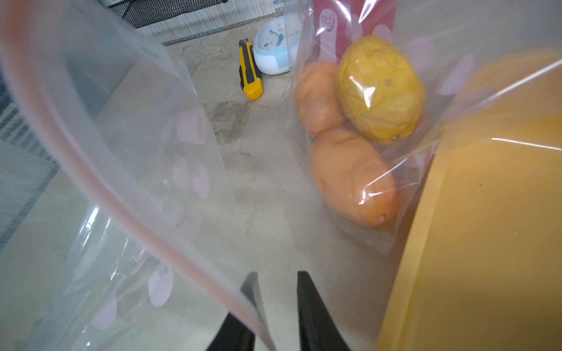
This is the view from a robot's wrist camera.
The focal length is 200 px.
The spot occupied by the alarm clock at (276, 41) is where the tan potato at (354, 179) needs to end up; what move in the camera's left/right, up/down and forward/back directions gets it there? Measure in millimetres. 59 millimeters to the left, 208 millimeters up, 182 millimeters forward
Answer down or up: on screen, which way is the tan potato at (354, 179) from the yellow utility knife at (250, 75)? down
I'm curious, is the tan potato at (354, 179) narrower than 90 millimeters? Write 1 for yes and 0 for no. 1
For the yellow utility knife at (250, 75) to end up at the tan potato at (354, 179), does it shift right or left? right
in terms of distance from the camera, is the tan potato at (354, 179) farther or closer than the yellow utility knife at (250, 75)? closer
